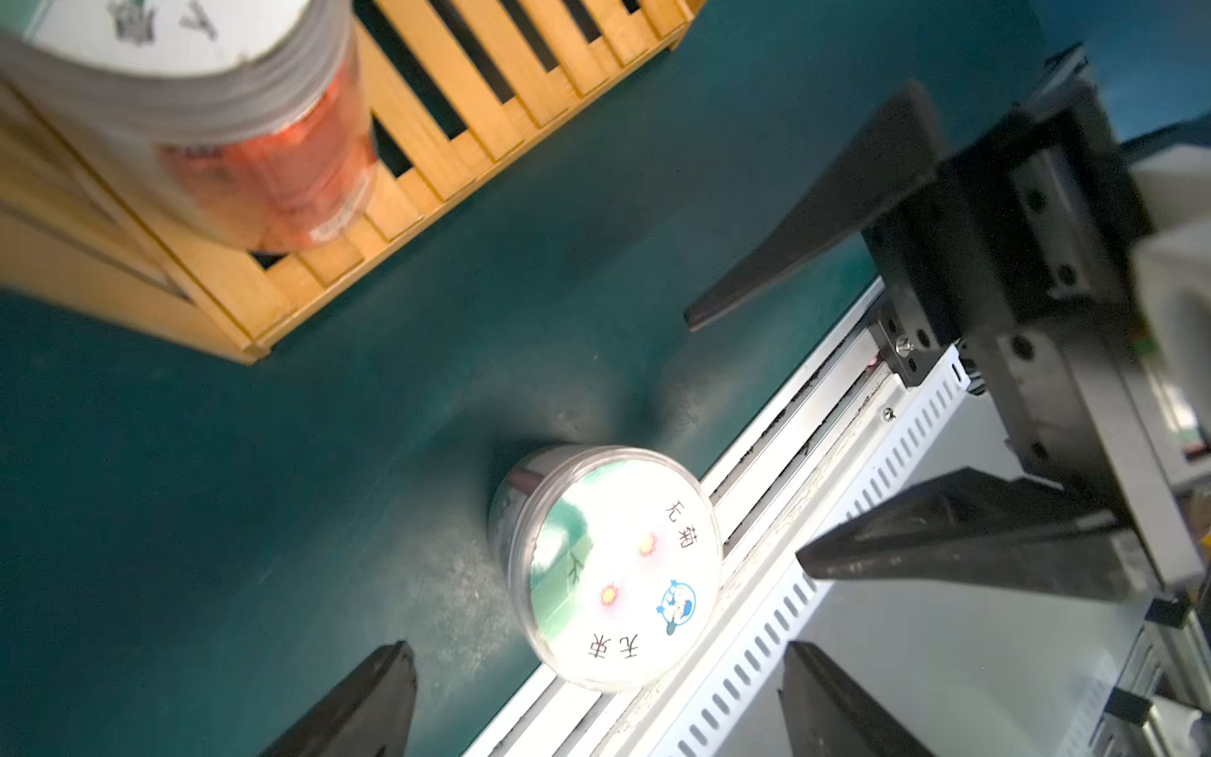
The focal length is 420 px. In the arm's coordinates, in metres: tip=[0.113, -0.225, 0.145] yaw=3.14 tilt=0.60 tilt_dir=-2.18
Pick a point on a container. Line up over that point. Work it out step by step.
Container: pixel (603, 532)
Spot straight below the gripper: (540, 573)
Gap right in the picture: about 0.023 m
Gap up in the picture: about 0.011 m
Picture right, in the arm's axes = (cos(yaw), sin(yaw)) = (cos(3.14), sin(3.14)) = (-1.000, 0.002)
Picture up, in the arm's axes = (-sin(yaw), cos(yaw)) = (-0.002, -1.000)
Move = gap right * picture right + gap up * picture up = 0.023 * (-1.000, 0.002) + 0.011 * (-0.002, -1.000) = (-0.023, -0.011) m
Goal = tip + move = (0.113, -0.225) + (-0.023, -0.011) = (0.090, -0.236) m
Length of the move = sqrt((-0.023)^2 + (-0.011)^2) = 0.025 m
Lined up already (within 0.02 m)? 0.025 >= 0.02, so no
